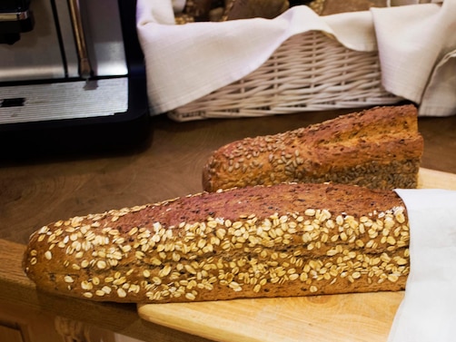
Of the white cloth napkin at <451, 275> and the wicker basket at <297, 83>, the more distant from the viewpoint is the wicker basket.
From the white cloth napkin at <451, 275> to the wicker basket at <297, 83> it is 15.6 inches.
